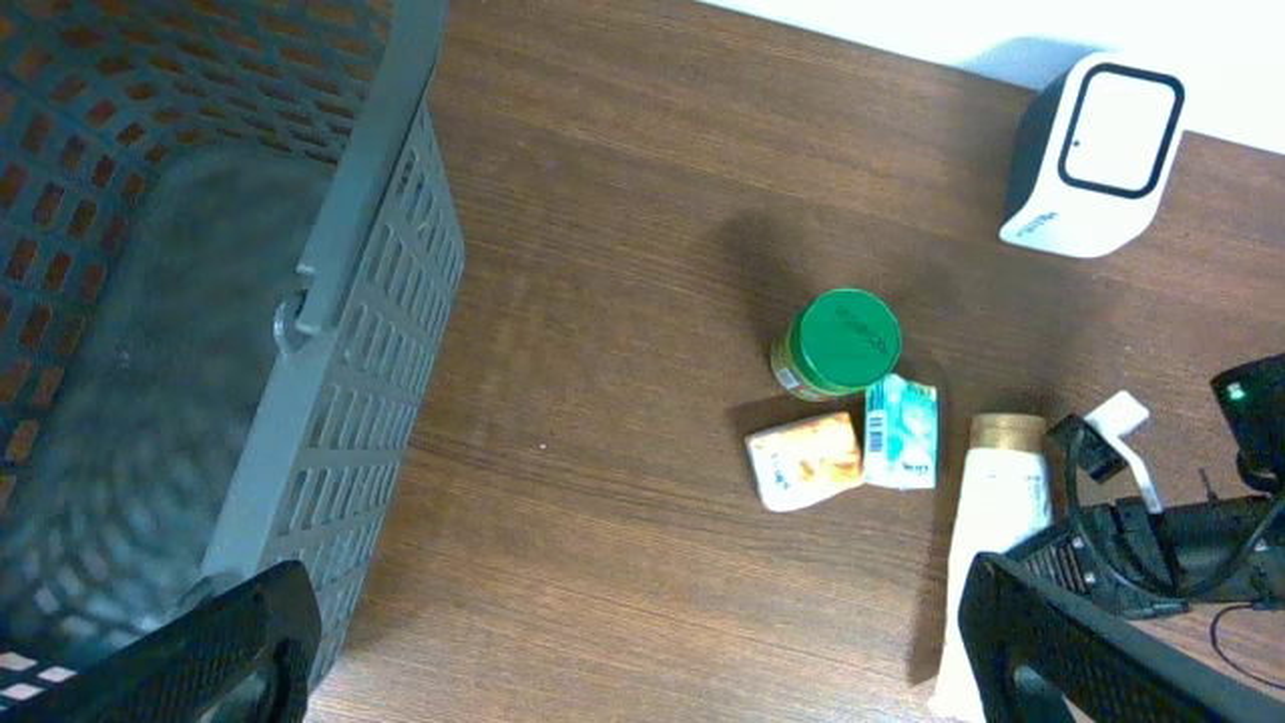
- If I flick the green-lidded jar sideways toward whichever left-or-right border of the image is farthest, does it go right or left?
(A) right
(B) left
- B
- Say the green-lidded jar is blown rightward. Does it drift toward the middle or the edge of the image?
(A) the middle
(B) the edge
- B
